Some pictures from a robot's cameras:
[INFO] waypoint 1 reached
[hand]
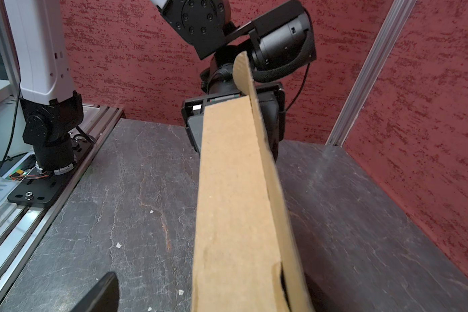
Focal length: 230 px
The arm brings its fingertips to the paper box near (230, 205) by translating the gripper 2 centimetres right, 2 centimetres up and 2 centimetres forward.
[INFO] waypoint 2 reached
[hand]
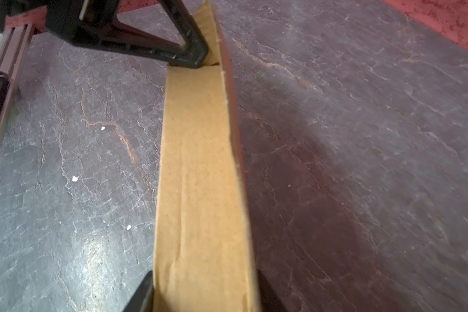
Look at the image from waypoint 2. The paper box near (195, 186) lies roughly 4 centimetres from the fingertips.
